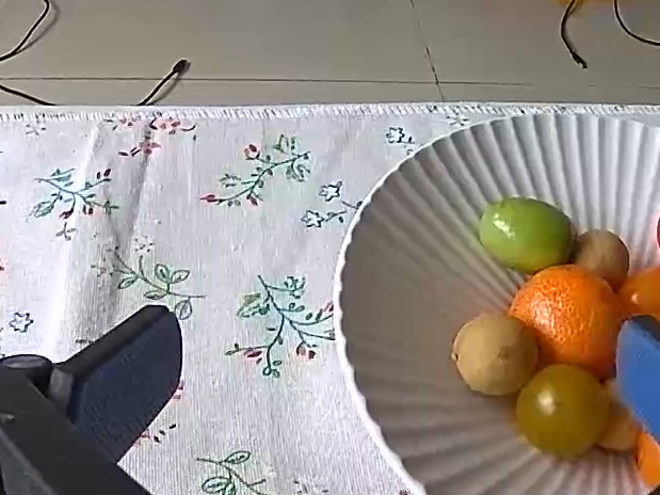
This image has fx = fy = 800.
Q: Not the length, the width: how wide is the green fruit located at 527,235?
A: Around 33 mm
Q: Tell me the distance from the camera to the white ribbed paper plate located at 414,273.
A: Around 266 mm
